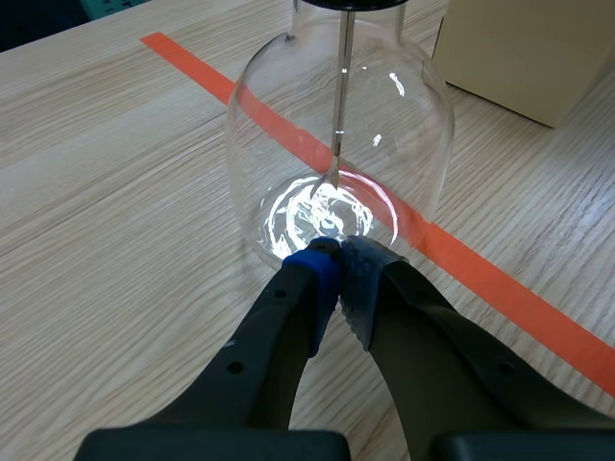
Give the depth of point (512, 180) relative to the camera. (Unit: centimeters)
21.8 centimeters.

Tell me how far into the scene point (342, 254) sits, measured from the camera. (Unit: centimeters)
12.3 centimeters.

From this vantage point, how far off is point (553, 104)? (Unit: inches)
9.2 inches.

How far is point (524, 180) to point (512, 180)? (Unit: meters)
0.007 meters.

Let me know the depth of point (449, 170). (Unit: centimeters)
22.3 centimeters.

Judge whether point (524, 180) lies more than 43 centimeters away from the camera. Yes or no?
No.

